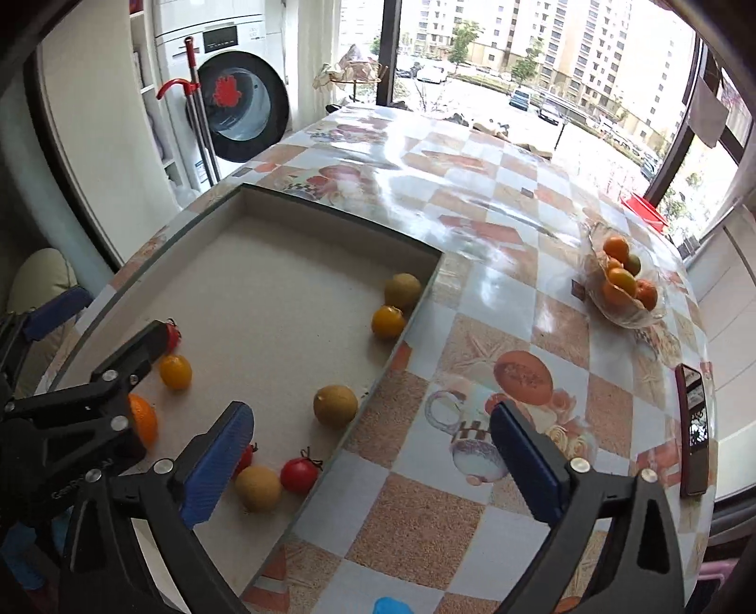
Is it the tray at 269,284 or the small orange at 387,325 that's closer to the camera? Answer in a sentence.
Between the small orange at 387,325 and the tray at 269,284, the nearer to the camera turns out to be the small orange.
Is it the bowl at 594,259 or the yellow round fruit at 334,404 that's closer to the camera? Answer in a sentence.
Between the yellow round fruit at 334,404 and the bowl at 594,259, the nearer to the camera turns out to be the yellow round fruit.
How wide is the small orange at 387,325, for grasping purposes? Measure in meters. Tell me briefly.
Width-wise, the small orange at 387,325 comes in at 0.021 m.
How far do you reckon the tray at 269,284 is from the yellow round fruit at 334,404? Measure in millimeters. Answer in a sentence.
In the real scene, the tray at 269,284 and the yellow round fruit at 334,404 are separated by 120 mm, point to point.
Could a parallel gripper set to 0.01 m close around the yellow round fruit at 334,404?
No
